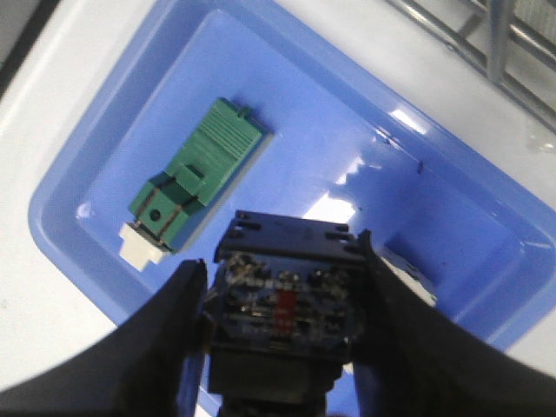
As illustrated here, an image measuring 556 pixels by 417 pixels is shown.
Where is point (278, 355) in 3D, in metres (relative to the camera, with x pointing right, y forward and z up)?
(0.000, 0.104, -0.041)

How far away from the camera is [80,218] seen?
362 mm

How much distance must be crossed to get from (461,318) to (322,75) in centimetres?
18.8

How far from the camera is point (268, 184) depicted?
319mm

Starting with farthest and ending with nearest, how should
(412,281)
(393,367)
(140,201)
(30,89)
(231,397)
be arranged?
1. (30,89)
2. (140,201)
3. (412,281)
4. (231,397)
5. (393,367)

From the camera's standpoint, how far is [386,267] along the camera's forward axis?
109 millimetres

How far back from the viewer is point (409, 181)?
29.1cm

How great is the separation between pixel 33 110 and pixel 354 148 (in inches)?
10.83

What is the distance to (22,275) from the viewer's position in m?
0.394

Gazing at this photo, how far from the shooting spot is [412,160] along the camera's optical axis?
28.9cm

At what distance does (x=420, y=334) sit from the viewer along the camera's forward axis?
0.079m

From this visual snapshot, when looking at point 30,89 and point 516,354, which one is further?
point 30,89

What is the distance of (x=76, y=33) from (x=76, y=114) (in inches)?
2.56

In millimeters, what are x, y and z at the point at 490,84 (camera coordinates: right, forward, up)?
(137, 277, 67)

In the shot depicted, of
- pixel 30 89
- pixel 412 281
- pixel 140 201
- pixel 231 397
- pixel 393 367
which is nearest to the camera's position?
pixel 393 367

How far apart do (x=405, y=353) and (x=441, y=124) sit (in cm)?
23.6

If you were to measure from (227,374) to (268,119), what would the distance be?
231 millimetres

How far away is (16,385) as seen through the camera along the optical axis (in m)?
0.063

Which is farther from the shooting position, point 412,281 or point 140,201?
point 140,201

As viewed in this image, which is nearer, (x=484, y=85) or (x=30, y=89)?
(x=484, y=85)

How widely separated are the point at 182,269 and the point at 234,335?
2.2 cm

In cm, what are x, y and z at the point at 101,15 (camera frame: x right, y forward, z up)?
(-14.1, 34.2, 13.9)

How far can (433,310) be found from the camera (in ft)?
0.292
